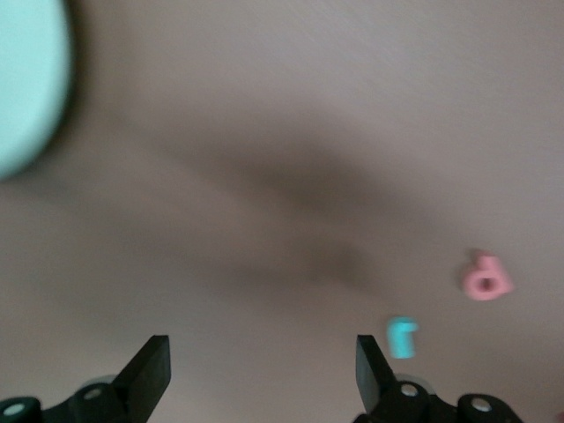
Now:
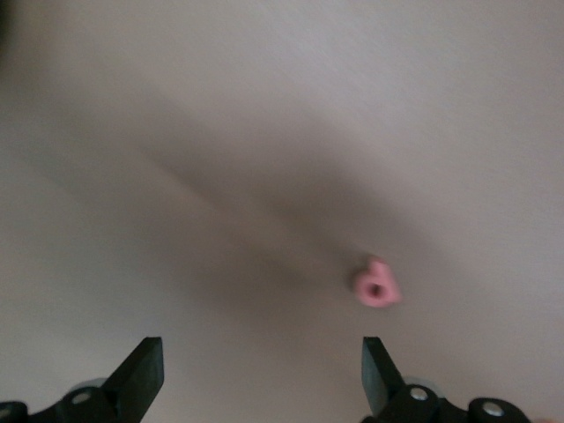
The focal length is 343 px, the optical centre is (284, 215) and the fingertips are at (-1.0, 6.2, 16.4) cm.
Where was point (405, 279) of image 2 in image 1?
[516, 268]
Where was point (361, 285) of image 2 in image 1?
[470, 280]
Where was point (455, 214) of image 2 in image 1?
out of view
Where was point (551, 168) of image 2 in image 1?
out of view
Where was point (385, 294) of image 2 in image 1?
[496, 287]
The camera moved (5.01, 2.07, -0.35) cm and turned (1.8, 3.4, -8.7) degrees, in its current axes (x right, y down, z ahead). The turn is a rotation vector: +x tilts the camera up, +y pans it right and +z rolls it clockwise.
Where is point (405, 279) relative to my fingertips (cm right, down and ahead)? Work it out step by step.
Same point in image 1: (516, 268)
Lens distortion: small
Corrected for the turn = (516, 268) rotated by (-1.8, -3.4, 8.7) degrees = (478, 309)
Parallax in x = 478 - 405 = 73 px
Pixels from centre = 478 - 284 = 194 px
Depth = (focal length * move right - pixels from centre * move ahead) / parallax = (343 * 5.01 - 194 * (-0.35)) / 73 = (1718.43 - (-67.9)) / 73 = 1786.33 / 73 = 24.5 cm
Right of the camera = (x - centre x) * depth / focal length = (405 - 284) * 24.5 / 343 = 8.6 cm
Down from the camera = (y - centre y) * depth / focal length = (279 - 215) * 24.5 / 343 = 4.6 cm
From the fingertips = (right, down, depth) - fingertips = (8.6, 4.6, 24.5) - (-1.0, 6.2, 16.4) = (9.6, -1.6, 8.1) cm
Between the fingers? no
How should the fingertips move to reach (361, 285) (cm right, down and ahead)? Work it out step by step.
Same point in image 1: (470, 280)
Lens distortion: small
Corrected for the turn = (470, 280) rotated by (-1.8, -3.4, 8.7) degrees = (433, 315)
Parallax in x = 433 - 361 = 72 px
Pixels from centre = 433 - 284 = 149 px
Depth = (focal length * move right - pixels from centre * move ahead) / parallax = (343 * 5.01 - 149 * (-0.35)) / 72 = (1718.43 - (-52.15)) / 72 = 1770.58 / 72 = 24.6 cm
Right of the camera = (x - centre x) * depth / focal length = (361 - 284) * 24.6 / 343 = 5.5 cm
Down from the camera = (y - centre y) * depth / focal length = (285 - 215) * 24.6 / 343 = 5.0 cm
From the fingertips = (right, down, depth) - fingertips = (5.5, 5.0, 24.6) - (-1.0, 6.2, 16.4) = (6.5, -1.2, 8.2) cm
Between the fingers? no
